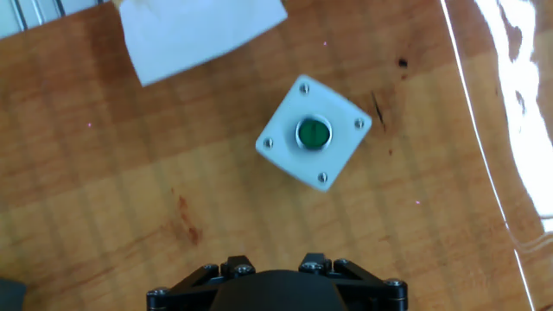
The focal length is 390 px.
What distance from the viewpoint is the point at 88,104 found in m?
0.384

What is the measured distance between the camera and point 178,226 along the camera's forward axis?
1.282 ft

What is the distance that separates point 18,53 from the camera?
15.04 inches

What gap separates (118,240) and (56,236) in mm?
63

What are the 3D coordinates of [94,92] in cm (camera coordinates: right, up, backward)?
(-18.1, 6.8, -38.4)

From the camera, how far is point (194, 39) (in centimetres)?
31.9

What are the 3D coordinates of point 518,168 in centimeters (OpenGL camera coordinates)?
(23.4, -0.7, -38.3)

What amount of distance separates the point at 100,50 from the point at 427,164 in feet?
1.108

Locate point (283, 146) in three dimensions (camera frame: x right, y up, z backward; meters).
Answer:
(0.003, 0.012, -0.311)

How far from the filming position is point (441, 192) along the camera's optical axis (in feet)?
1.264

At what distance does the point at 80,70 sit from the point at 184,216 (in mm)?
175

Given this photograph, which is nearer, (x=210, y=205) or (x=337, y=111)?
(x=337, y=111)

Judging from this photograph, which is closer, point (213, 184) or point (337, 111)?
point (337, 111)

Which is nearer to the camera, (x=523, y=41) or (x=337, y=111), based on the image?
(x=337, y=111)

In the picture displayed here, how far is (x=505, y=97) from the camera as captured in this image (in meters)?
0.378

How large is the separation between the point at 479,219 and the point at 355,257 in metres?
0.127

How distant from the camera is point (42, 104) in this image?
0.385 meters

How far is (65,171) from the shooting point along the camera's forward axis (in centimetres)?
38.9

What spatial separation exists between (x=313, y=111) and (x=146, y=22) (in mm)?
154

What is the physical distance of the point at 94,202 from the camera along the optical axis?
0.390 meters

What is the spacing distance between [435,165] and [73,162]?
356mm
